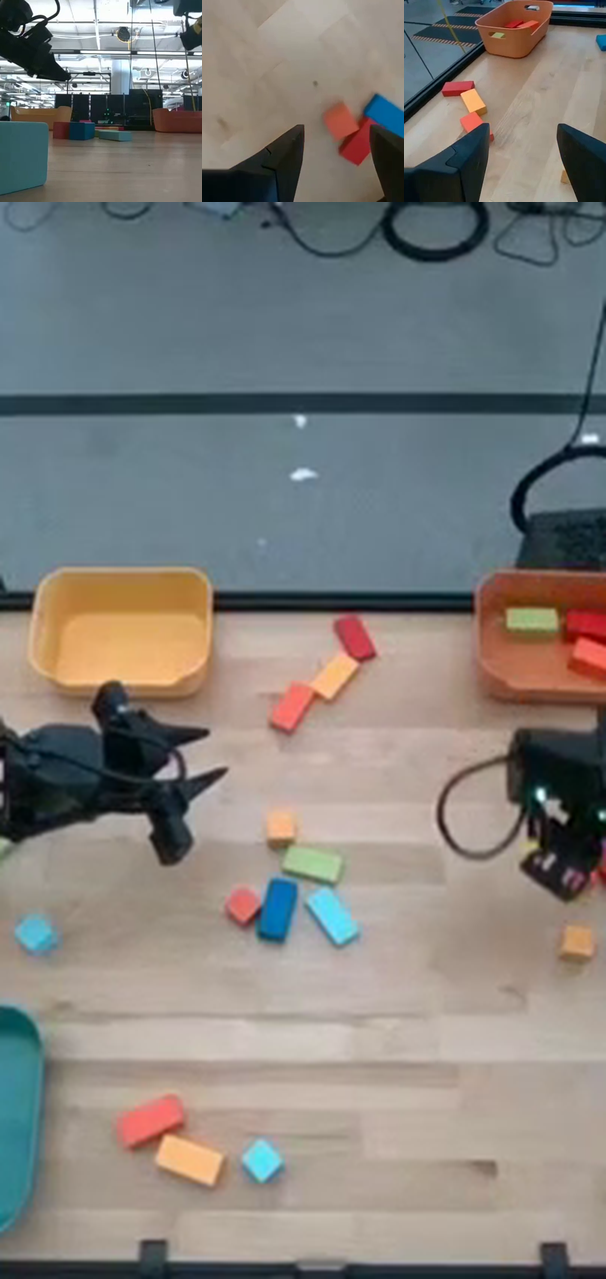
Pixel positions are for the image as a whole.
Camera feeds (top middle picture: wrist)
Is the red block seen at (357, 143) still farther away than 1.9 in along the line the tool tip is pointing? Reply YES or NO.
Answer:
YES
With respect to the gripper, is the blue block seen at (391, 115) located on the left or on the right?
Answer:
right
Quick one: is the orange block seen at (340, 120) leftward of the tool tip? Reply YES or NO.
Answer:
NO
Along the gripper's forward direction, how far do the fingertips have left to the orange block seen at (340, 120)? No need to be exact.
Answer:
approximately 0.09 m
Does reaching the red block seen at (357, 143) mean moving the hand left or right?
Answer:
right
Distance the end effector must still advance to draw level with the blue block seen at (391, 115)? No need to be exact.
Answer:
approximately 0.11 m
